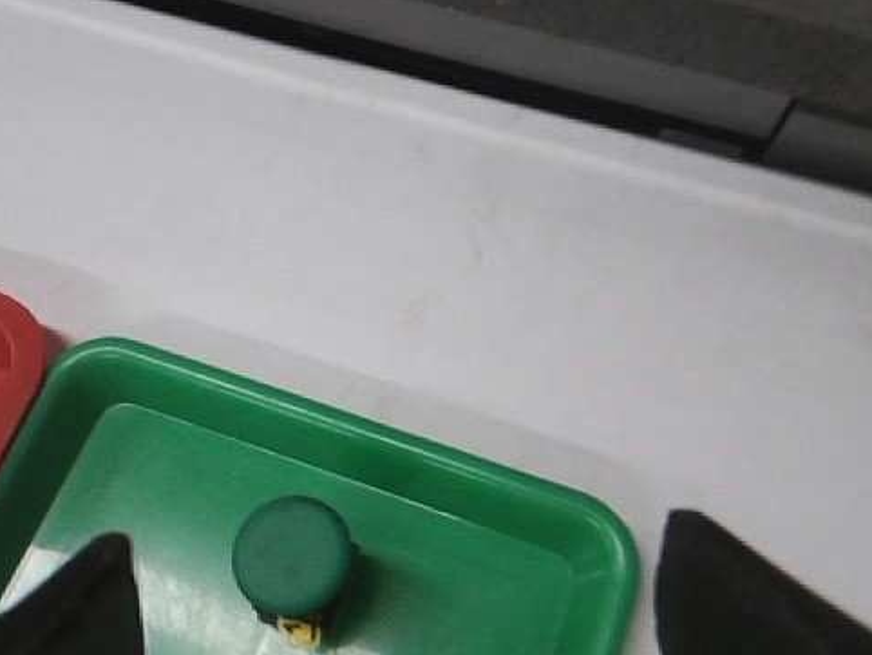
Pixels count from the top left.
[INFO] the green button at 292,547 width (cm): 4
